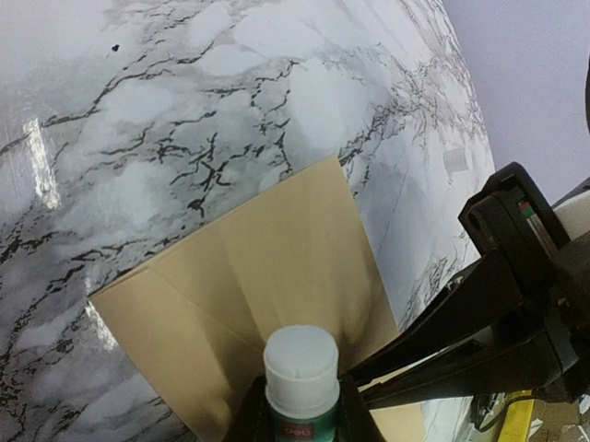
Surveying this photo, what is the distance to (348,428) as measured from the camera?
63 millimetres

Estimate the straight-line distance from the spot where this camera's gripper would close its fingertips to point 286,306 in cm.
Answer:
3.0

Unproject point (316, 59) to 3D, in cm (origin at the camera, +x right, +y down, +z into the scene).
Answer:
(0.7, -7.9, 13.2)

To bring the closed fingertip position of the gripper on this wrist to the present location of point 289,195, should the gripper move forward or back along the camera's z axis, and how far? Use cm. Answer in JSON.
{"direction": "forward", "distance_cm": 2.1}

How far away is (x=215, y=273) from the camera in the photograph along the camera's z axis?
0.296 feet

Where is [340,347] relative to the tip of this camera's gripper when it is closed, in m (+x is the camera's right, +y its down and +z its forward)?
(0.016, -0.001, 0.034)

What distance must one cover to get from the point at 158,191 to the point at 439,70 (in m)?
0.301

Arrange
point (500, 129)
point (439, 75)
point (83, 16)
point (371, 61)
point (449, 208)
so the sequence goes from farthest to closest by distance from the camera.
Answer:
point (500, 129), point (439, 75), point (449, 208), point (371, 61), point (83, 16)

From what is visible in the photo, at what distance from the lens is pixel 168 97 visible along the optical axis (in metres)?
0.082

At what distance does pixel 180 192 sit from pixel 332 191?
0.067 metres

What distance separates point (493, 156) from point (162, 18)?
0.522 meters

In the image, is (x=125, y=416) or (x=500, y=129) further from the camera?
(x=500, y=129)

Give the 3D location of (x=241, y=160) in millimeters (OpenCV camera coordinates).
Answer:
(-20, -22, 100)

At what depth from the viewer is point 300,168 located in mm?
119

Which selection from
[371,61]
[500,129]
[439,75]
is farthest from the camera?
[500,129]

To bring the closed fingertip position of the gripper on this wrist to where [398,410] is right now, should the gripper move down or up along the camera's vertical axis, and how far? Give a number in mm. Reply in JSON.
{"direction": "down", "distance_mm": 59}

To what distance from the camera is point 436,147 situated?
0.227m

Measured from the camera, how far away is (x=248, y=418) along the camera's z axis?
0.220 feet

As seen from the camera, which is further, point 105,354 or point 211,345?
point 211,345

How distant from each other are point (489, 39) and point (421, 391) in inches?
21.33

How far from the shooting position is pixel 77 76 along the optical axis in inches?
2.47

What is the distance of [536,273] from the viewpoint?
0.086m

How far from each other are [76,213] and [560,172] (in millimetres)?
587

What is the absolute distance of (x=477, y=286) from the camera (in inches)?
3.74

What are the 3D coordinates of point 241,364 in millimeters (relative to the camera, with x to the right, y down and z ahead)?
(-19, 44, 93)

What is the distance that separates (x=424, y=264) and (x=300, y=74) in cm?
14.0

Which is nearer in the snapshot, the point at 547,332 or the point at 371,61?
the point at 547,332
